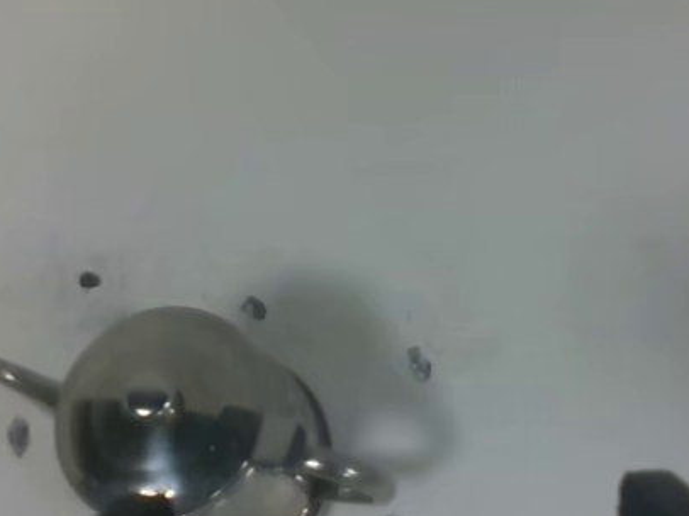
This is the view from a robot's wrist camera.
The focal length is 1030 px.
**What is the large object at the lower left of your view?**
A metal pot, likely a teapot

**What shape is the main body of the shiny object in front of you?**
Rounded, like a dome

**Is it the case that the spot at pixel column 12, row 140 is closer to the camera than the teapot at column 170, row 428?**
No.

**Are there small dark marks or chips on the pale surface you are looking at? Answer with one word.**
Yes

